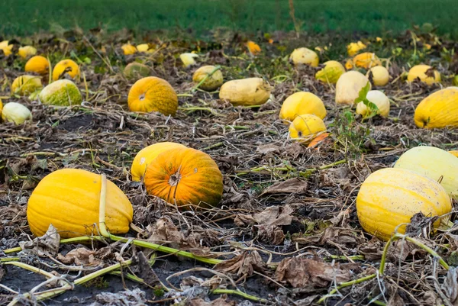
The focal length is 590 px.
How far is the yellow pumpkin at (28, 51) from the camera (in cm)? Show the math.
Opposite edges: (17, 53), (36, 49)
Real size ≈ 31.2 cm
Size in the image = √((36 − 17)² + (53 − 49)²) = 19 px
Distance from the camera = focal length × real size / size in the image = 590 × 31.2 / 19 = 968.8 cm
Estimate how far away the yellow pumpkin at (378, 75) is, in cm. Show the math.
Opposite edges: (367, 74), (389, 74)
Real size ≈ 29.4 cm
Size in the image = 389 − 367 = 22 px
Distance from the camera = focal length × real size / size in the image = 590 × 29.4 / 22 = 788.5 cm
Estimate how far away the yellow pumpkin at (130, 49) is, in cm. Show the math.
Opposite edges: (121, 49), (136, 49)
Real size ≈ 25.7 cm
Size in the image = 136 − 121 = 15 px
Distance from the camera = focal length × real size / size in the image = 590 × 25.7 / 15 = 1010.9 cm
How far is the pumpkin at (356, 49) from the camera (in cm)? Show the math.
Opposite edges: (348, 55), (365, 44)
Real size ≈ 33.4 cm
Size in the image = √((365 − 348)² + (55 − 44)²) = 20 px
Distance from the camera = focal length × real size / size in the image = 590 × 33.4 / 20 = 985.3 cm
